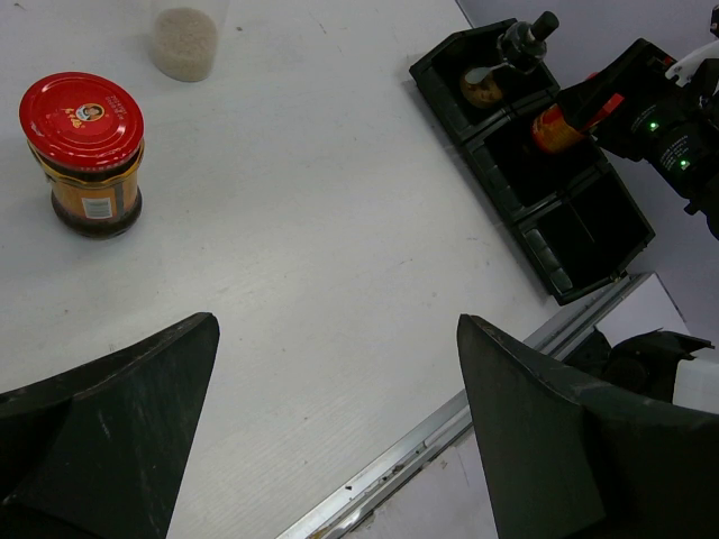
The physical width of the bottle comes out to 67 mm.
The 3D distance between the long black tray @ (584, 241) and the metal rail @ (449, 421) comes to 360 mm.
